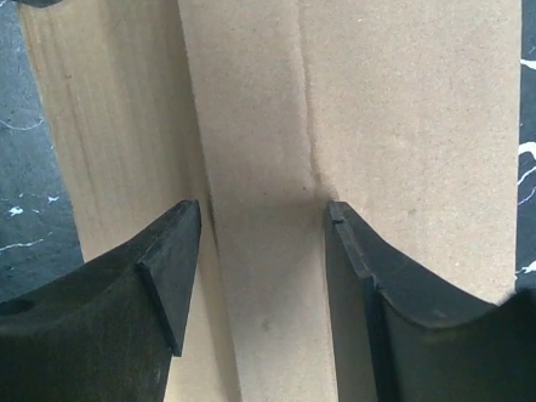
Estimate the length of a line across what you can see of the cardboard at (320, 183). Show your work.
Actual span ≈ 14.5 cm
Edge pixels: (71, 199), (514, 171)
Apparent span = √((514 - 71)² + (199 - 171)²) = 444 px
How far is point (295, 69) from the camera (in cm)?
13.7
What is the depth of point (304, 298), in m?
0.15
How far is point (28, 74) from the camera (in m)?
0.17
